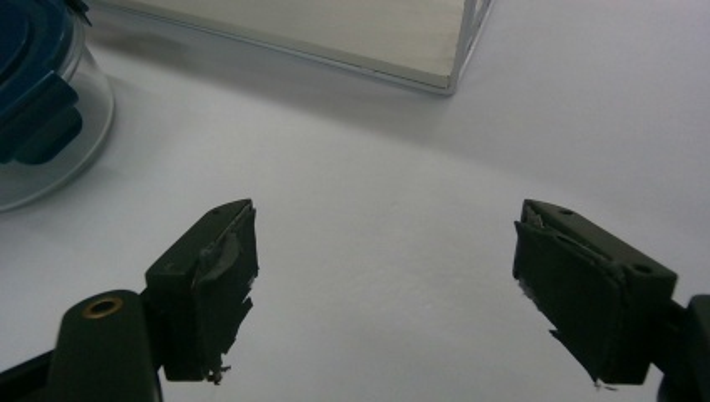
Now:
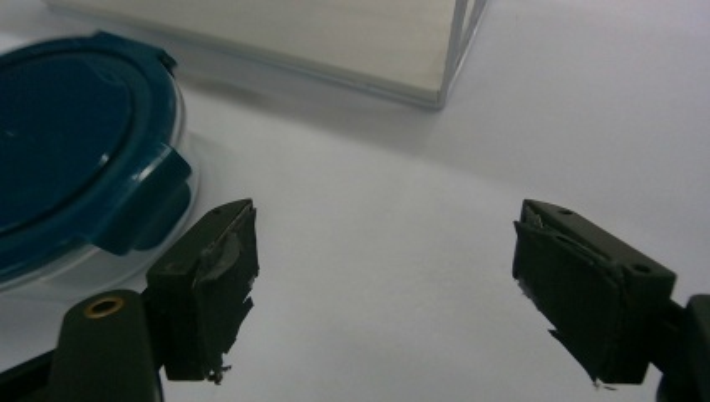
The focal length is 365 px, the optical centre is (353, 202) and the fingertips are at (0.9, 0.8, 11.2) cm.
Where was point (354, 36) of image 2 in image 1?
[359, 18]
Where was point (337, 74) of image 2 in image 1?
[341, 59]
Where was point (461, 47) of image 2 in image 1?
[473, 31]
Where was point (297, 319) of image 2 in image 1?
[296, 315]
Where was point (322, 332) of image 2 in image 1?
[323, 329]
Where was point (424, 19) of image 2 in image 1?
[434, 1]
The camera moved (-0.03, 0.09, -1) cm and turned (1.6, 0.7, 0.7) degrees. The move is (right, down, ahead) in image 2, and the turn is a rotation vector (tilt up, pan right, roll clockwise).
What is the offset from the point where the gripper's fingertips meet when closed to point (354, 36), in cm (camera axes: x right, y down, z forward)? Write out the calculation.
Same point in image 1: (359, 18)
Lens distortion: small
With the camera's turn undone = (359, 18) rotated by (-1.6, -0.7, -0.7) degrees = (352, 31)
Parallax in y = 31 - 36 = -5 px, too small to triangulate
Depth ≈ 26.9 cm
Right of the camera = (x - centre x) × depth / focal length = (354 - 353) × 26.9 / 365 = 0.1 cm
Down from the camera = (y - centre y) × depth / focal length = (36 - 202) × 26.9 / 365 = -12.2 cm
From the fingertips = (right, down, depth) - fingertips = (0.1, -12.2, 26.9) - (0.9, 0.8, 11.2) = (-0.8, -13.0, 15.7) cm
If I closed now, would that point be between the fingertips? no
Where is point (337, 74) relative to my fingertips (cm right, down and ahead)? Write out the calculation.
Same point in image 1: (341, 59)
Lens distortion: small
With the camera's turn undone = (341, 59) rotated by (-1.6, -0.7, -0.7) degrees = (335, 71)
Parallax in y = 71 - 74 = -3 px, too small to triangulate
Depth ≈ 25.9 cm
Right of the camera = (x - centre x) × depth / focal length = (337 - 353) × 25.9 / 365 = -1.1 cm
Down from the camera = (y - centre y) × depth / focal length = (74 - 202) × 25.9 / 365 = -9.1 cm
From the fingertips = (right, down, depth) - fingertips = (-1.1, -9.1, 25.9) - (0.9, 0.8, 11.2) = (-2.0, -9.9, 14.7) cm
If I closed now, would that point be between the fingertips? no
